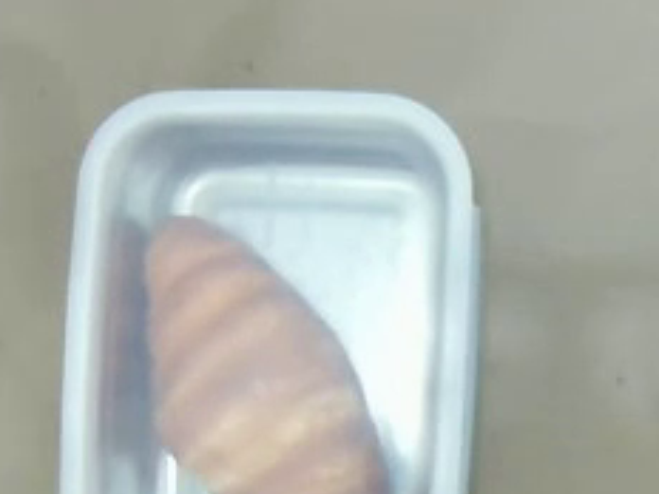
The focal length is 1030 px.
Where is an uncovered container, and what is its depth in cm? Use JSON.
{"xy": [339, 183], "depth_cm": 38.5}
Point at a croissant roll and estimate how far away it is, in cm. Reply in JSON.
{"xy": [259, 396], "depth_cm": 34.7}
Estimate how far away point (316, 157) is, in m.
0.385
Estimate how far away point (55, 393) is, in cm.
39.4
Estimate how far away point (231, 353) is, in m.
0.350
